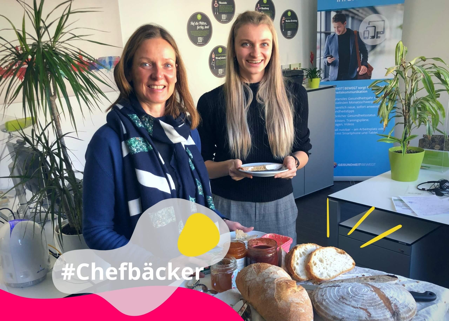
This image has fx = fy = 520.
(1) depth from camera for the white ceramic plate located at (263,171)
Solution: Estimated at 1.77 metres.
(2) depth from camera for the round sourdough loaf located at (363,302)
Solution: Estimated at 1.19 metres.
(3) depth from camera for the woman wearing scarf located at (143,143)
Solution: Estimated at 1.48 metres.
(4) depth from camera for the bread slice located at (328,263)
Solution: Estimated at 1.40 metres.
